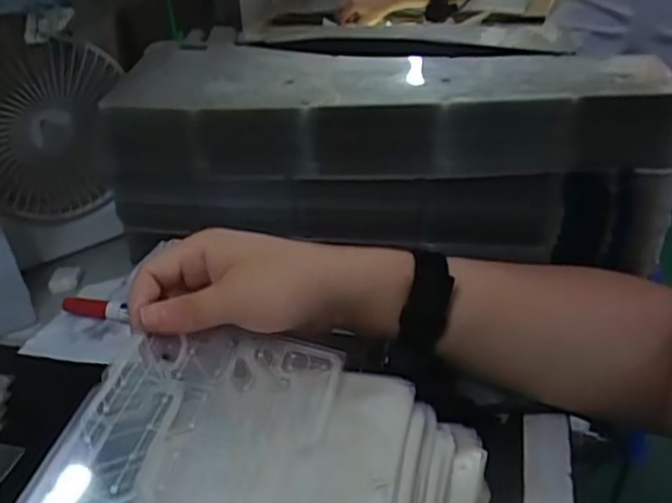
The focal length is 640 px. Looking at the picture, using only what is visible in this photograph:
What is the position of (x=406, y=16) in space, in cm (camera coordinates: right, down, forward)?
(17.7, -59.5, 164.6)

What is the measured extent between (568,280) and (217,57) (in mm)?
352

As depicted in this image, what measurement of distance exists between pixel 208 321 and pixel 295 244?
7.0 cm

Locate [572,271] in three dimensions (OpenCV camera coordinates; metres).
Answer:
(0.153, 0.013, 0.421)

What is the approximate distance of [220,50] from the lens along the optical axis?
575 mm

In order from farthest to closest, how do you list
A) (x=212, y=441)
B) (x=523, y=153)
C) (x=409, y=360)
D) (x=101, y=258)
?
(x=101, y=258), (x=523, y=153), (x=409, y=360), (x=212, y=441)

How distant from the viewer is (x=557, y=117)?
1.457 ft

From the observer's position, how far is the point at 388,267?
0.396 metres

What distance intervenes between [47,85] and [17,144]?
2.72 inches

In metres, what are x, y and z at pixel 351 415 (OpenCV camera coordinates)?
(0.008, 0.090, 0.351)

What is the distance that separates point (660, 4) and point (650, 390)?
2.868 ft

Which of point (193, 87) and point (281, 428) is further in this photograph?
point (193, 87)

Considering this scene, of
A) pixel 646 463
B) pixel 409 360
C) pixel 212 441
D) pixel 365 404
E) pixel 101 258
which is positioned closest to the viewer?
pixel 212 441

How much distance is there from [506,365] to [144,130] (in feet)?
1.061

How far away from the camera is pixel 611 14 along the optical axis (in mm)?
995

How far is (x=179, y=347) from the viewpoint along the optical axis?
1.211ft

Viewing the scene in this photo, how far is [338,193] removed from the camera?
50.5cm

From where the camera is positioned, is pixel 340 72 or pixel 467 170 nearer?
pixel 467 170

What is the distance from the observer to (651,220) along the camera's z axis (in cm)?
46.7

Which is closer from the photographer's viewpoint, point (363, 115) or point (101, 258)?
point (363, 115)

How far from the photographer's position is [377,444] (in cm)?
33.6

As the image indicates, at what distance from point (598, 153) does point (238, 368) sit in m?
0.284

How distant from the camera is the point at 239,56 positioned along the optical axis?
567 mm
